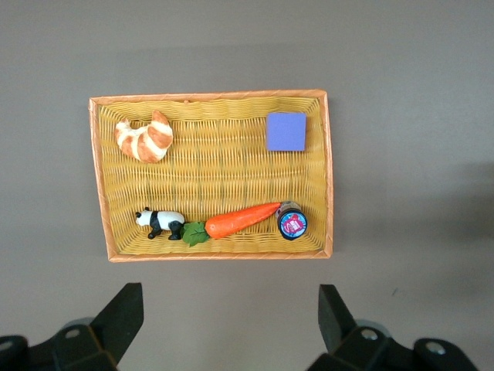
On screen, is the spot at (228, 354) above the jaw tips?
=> No.
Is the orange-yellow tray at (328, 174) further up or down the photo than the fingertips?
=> Up.
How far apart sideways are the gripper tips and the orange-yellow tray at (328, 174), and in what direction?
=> Right 140 mm.
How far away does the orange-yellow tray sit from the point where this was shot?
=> Roughly 493 mm.
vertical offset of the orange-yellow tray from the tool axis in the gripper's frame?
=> Up 57 mm.
